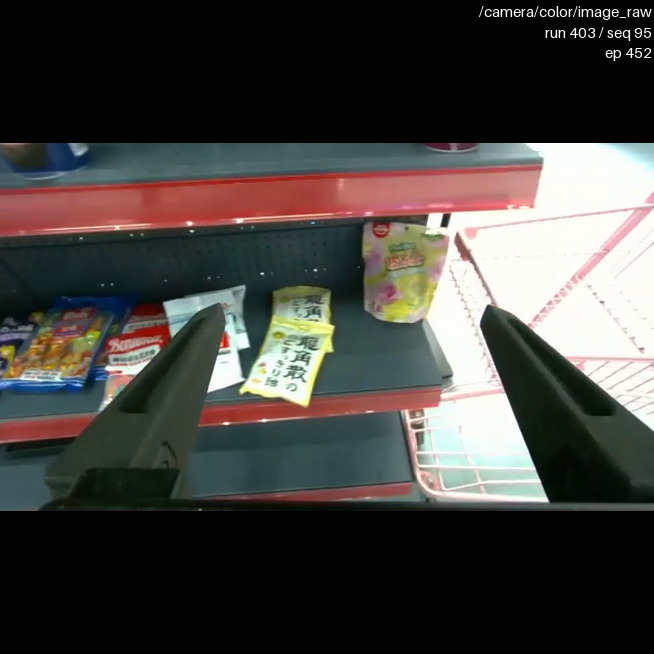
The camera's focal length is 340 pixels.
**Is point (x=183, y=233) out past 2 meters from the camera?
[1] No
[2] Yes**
1

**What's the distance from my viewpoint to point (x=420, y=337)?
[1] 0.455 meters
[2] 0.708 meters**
2

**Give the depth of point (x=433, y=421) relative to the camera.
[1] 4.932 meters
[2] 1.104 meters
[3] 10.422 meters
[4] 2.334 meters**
2

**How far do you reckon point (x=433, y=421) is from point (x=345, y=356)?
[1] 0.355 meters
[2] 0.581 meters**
2

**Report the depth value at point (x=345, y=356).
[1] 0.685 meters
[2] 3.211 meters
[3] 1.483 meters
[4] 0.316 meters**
1

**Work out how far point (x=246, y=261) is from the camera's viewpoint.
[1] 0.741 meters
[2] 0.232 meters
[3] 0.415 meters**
1

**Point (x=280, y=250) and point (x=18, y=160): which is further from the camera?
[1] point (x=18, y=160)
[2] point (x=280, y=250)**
2

